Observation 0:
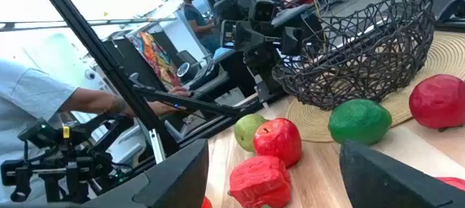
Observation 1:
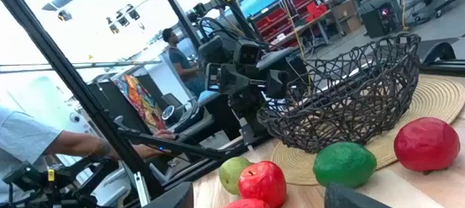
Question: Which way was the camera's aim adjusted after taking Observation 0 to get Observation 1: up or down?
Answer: Up

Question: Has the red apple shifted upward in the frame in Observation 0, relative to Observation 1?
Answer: Yes

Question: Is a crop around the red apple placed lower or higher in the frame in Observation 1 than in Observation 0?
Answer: Lower

